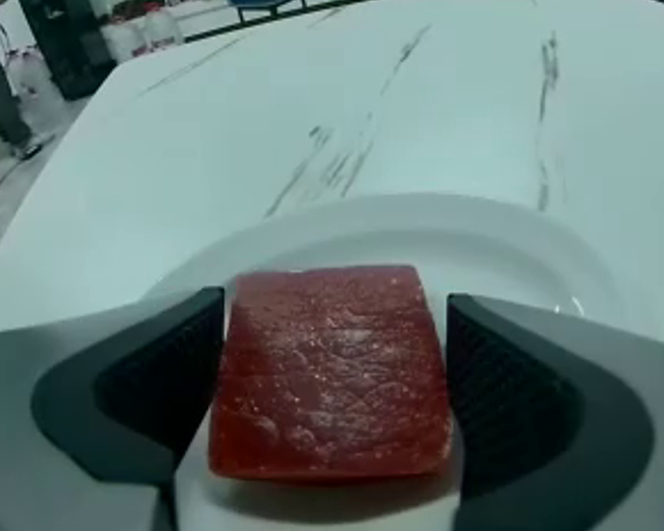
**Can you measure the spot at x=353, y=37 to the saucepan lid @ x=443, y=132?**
No saucepan lid visible

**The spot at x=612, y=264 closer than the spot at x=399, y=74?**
Yes

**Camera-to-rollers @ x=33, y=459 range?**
Rollers not visible

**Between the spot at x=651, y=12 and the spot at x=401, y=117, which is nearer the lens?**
The spot at x=401, y=117

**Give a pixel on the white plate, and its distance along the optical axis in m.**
x=404, y=225, 0.157 m

